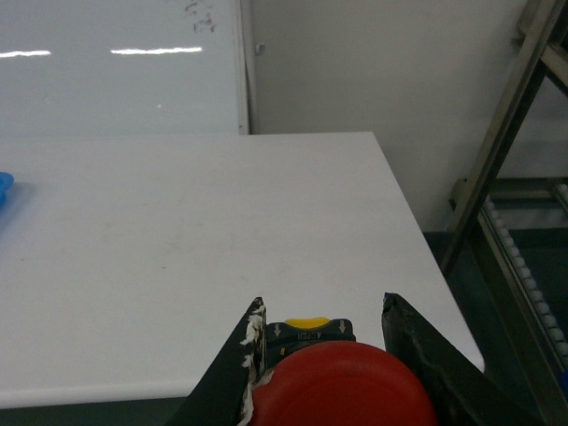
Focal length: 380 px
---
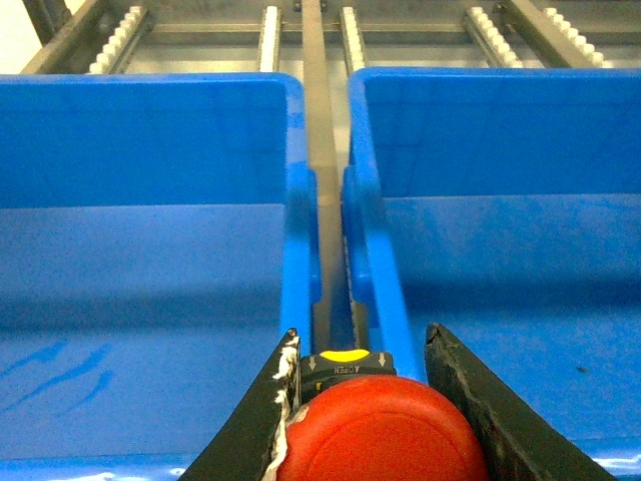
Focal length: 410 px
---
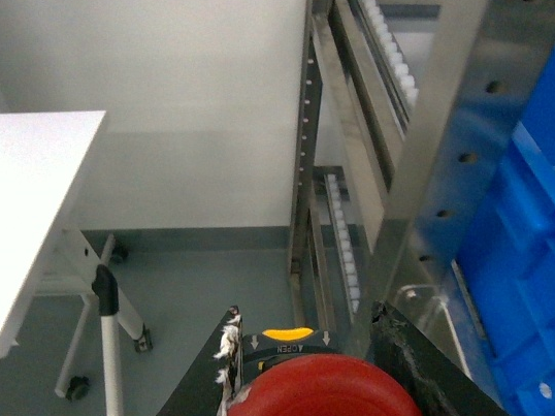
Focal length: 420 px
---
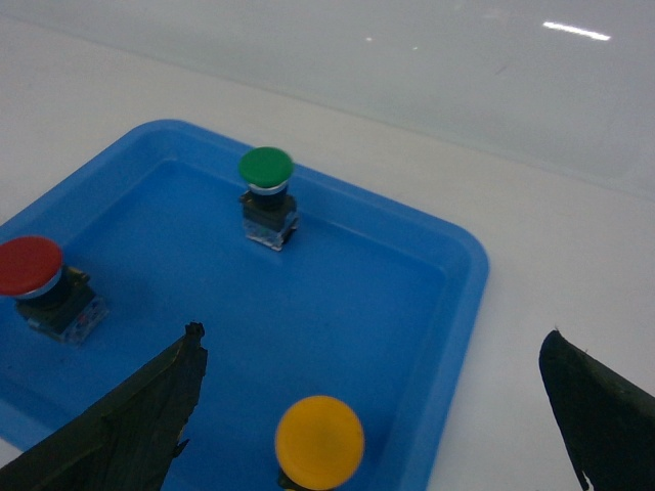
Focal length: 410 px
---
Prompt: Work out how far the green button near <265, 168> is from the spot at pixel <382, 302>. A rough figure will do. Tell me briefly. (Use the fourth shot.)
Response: 13cm or so.

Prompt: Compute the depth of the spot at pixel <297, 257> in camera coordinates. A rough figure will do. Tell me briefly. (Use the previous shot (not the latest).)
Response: Estimated at 126cm.

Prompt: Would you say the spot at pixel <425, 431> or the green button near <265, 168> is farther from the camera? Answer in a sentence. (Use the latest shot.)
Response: My answer is the green button near <265, 168>.

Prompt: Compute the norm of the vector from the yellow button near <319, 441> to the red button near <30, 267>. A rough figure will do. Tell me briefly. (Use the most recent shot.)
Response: Just about 18cm.

